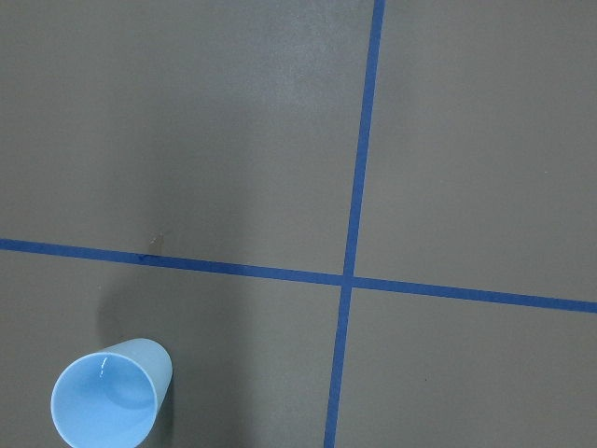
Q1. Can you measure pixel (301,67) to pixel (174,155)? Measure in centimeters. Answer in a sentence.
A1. The real-world distance between pixel (301,67) and pixel (174,155) is approximately 14.4 centimetres.

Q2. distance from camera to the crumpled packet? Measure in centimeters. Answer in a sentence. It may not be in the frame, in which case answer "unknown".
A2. unknown

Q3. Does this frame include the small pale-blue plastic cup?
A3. Yes

